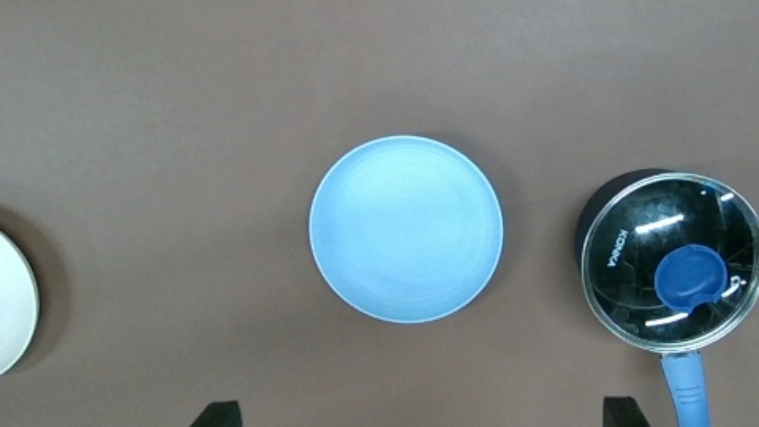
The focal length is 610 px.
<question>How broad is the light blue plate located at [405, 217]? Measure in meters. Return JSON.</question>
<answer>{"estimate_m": 0.201}</answer>
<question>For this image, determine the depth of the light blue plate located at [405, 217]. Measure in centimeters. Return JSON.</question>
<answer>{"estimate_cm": 65.2}</answer>
